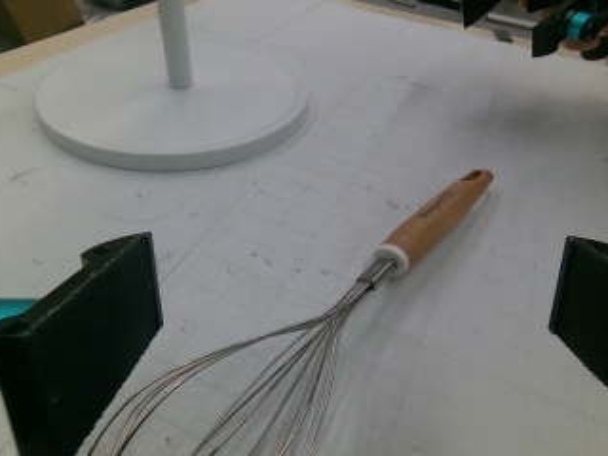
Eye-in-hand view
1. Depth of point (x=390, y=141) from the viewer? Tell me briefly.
Approximately 0.319 m.
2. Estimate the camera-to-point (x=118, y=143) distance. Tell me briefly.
It's roughly 0.269 m from the lens.
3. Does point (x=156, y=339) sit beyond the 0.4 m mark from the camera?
no
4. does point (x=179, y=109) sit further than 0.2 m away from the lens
yes
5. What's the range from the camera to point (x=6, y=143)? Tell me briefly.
The depth is 0.280 m.
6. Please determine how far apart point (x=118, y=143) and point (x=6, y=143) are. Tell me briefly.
I get 0.081 m.
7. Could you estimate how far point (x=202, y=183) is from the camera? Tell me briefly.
Point (x=202, y=183) sits about 0.264 m away.
